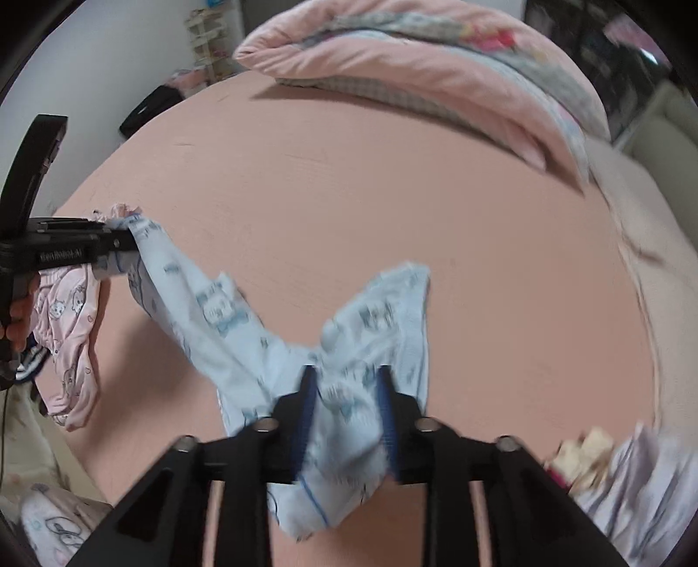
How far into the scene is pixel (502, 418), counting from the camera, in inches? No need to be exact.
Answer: about 8 inches
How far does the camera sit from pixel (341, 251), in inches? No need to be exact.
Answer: about 11 inches
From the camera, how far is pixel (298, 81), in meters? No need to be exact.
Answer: about 0.61 meters
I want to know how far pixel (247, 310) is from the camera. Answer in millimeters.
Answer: about 229 millimeters
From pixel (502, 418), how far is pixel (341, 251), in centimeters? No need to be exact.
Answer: about 23 centimeters
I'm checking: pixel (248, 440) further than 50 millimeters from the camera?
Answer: yes
